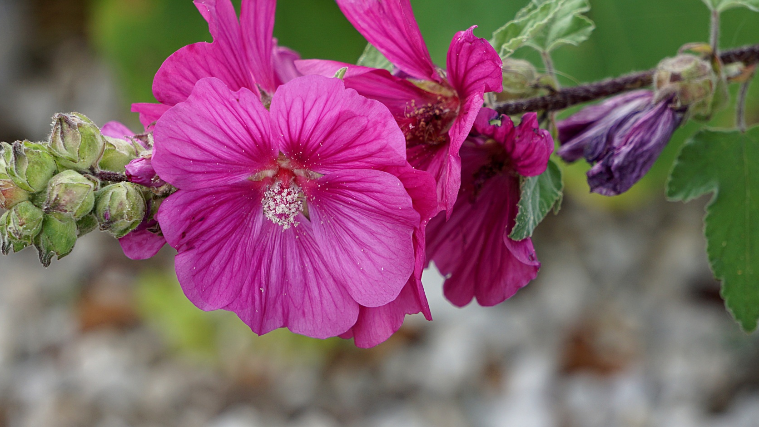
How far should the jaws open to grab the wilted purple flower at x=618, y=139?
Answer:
23 millimeters
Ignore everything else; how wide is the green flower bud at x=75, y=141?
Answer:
14 millimeters
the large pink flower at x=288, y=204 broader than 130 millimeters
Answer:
no
